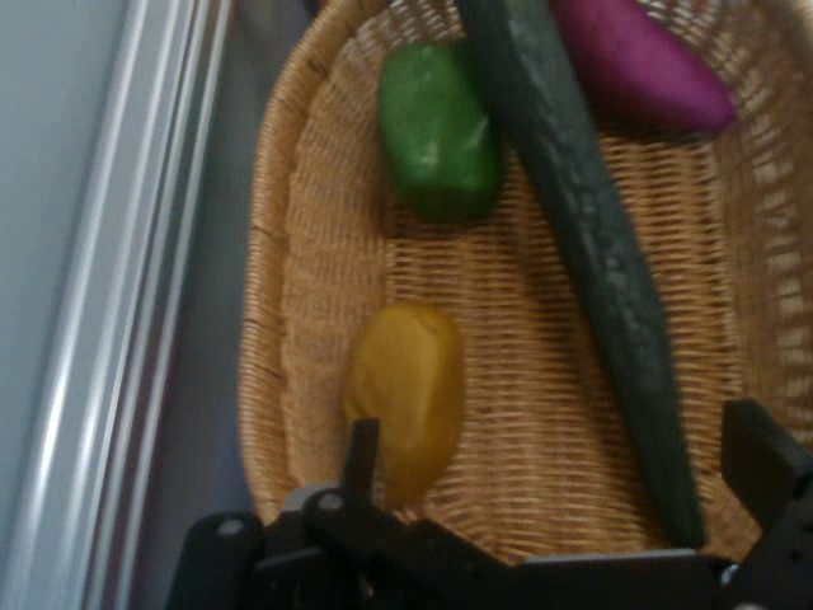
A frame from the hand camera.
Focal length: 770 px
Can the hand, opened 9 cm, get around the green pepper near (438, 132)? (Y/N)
Y
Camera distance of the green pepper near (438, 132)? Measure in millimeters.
367 mm
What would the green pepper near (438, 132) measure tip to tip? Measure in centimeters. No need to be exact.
9 cm
